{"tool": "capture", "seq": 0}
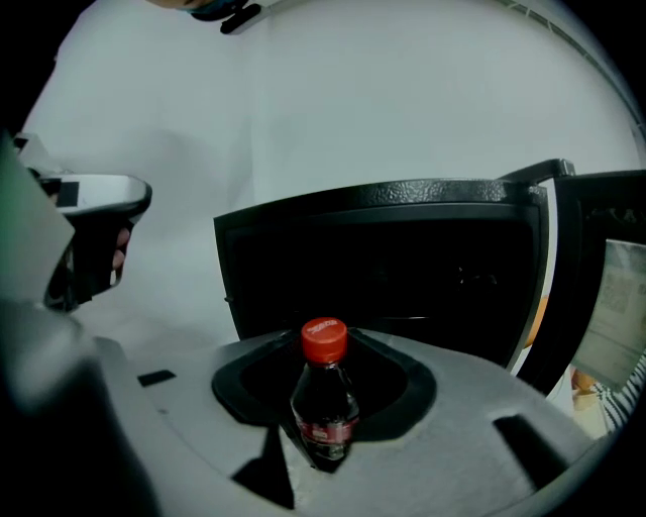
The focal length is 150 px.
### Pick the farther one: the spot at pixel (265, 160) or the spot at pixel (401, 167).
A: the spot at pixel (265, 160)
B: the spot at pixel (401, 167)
A: the spot at pixel (265, 160)

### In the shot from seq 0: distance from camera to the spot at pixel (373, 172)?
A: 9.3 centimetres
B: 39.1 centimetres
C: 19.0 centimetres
B: 39.1 centimetres

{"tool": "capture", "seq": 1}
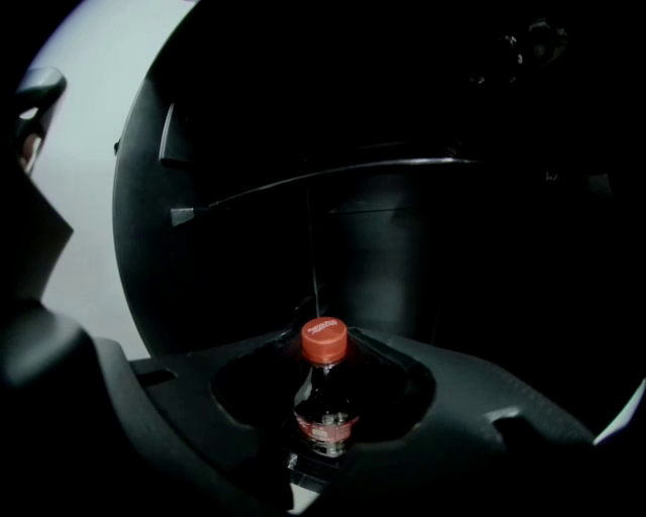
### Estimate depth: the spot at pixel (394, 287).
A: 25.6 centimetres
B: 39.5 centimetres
A: 25.6 centimetres

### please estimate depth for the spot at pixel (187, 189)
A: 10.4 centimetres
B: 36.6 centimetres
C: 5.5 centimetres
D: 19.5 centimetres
A: 10.4 centimetres

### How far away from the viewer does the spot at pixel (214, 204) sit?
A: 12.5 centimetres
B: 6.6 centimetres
A: 12.5 centimetres

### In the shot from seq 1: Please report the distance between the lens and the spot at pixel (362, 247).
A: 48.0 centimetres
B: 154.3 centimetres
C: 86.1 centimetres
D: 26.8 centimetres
D: 26.8 centimetres

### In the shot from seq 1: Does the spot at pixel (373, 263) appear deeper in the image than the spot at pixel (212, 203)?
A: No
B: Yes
B: Yes

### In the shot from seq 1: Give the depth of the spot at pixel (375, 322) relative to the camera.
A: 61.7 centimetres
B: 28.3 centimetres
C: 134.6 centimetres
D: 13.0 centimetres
B: 28.3 centimetres

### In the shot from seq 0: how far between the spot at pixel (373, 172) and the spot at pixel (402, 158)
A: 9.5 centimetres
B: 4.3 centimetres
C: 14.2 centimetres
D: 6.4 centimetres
A: 9.5 centimetres

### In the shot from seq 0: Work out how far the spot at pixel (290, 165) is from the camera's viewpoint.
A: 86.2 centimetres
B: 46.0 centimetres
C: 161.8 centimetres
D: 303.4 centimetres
B: 46.0 centimetres

